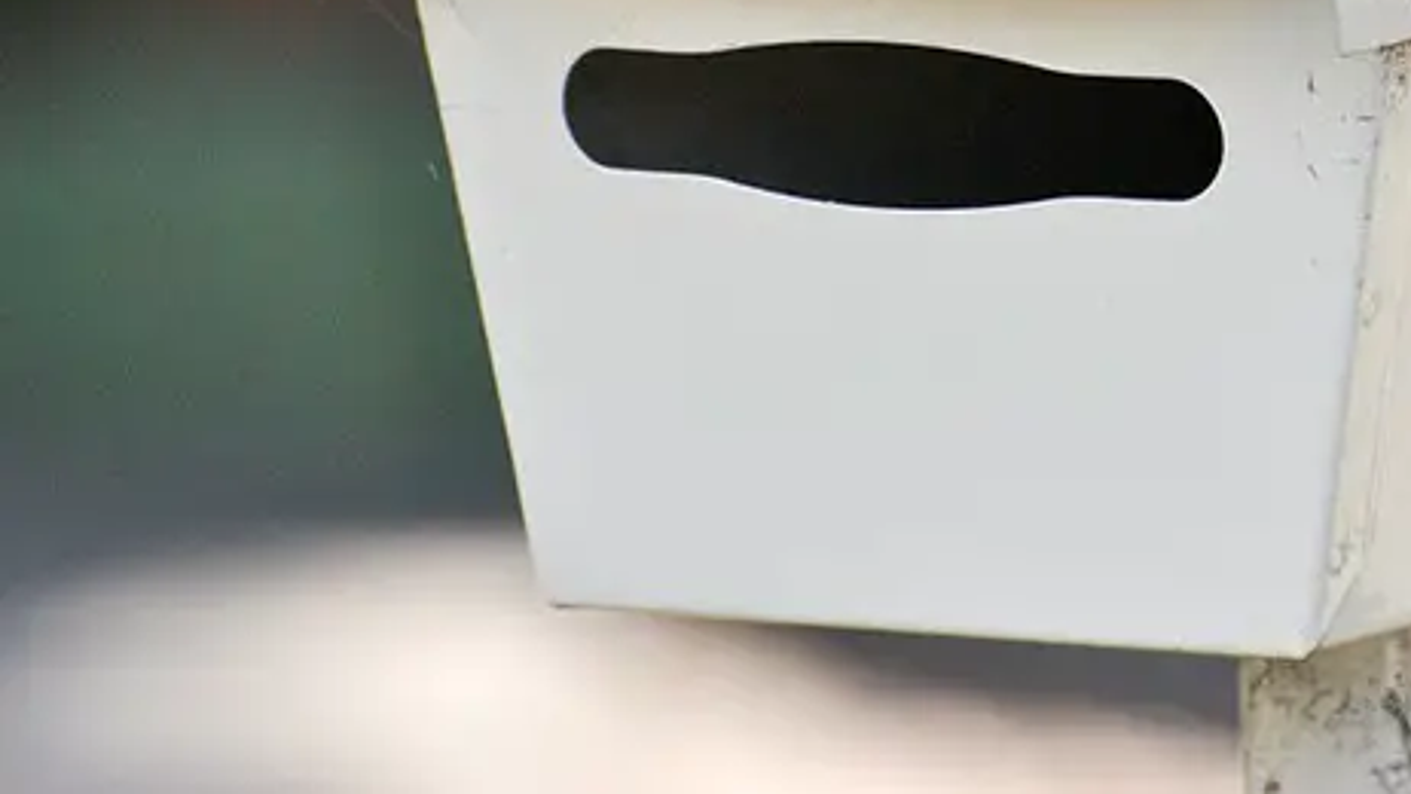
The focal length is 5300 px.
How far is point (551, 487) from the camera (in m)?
1.272
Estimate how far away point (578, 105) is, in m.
1.261
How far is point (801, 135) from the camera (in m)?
1.282
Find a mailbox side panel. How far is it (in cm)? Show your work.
Position in the image: (914, 328)
Edges: (465, 209), (1336, 392)
Size in the image = √((1336 − 465)² + (392 − 209)²) = 890 px
Actual size ≈ 20.4 cm
Depth = focal length × actual size ÷ size in the image = 5300 × 20.4 ÷ 890 = 121.5 cm
